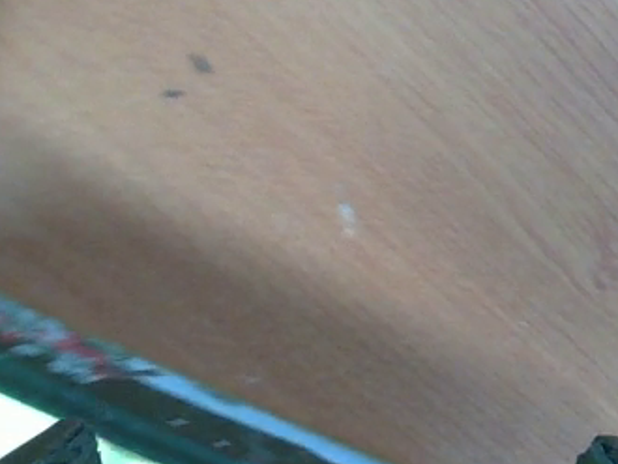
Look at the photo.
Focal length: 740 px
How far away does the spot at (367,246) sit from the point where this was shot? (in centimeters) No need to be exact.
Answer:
18 centimeters
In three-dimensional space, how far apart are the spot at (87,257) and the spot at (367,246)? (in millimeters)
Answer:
69 millimeters
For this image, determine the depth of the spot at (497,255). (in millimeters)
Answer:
186 millimeters
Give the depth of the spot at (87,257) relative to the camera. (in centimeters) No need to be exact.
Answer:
18 centimeters
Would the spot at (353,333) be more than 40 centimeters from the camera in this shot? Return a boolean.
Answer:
false
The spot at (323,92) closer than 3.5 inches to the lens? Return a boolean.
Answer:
false
